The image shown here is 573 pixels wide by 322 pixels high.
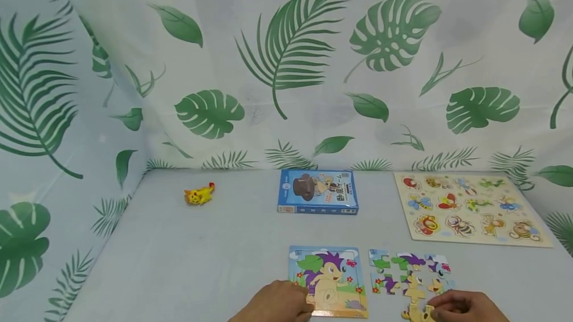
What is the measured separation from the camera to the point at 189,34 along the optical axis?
48.3 cm

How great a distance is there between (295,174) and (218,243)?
0.26 metres

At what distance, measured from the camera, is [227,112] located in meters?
0.62

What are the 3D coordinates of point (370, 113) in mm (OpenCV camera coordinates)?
(185, -116, 604)

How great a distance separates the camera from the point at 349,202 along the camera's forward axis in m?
0.66

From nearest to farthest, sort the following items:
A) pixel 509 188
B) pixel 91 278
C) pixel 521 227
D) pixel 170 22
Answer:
1. pixel 170 22
2. pixel 91 278
3. pixel 521 227
4. pixel 509 188

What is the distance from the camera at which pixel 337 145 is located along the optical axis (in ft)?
2.31

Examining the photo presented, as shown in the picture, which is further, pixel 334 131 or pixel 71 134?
pixel 334 131

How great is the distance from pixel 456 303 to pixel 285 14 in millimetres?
631

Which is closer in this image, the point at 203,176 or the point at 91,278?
the point at 91,278

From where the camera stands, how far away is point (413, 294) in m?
0.52

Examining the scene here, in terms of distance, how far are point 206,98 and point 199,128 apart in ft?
0.31

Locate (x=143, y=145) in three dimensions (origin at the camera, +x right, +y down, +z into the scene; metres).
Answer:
(-0.369, -0.044, 0.716)

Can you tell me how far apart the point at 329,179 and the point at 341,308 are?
0.32m

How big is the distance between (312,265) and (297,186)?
210 mm

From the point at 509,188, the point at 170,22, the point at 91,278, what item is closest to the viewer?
the point at 170,22

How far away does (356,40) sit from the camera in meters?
0.47

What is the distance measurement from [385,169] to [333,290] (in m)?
0.39

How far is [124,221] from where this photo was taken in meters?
0.65

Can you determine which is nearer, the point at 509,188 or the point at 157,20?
the point at 157,20

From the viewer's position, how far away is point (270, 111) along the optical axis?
0.63m

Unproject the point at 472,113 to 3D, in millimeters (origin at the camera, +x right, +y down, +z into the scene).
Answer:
(410, -116, 604)

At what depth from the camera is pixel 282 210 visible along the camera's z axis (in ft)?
2.17
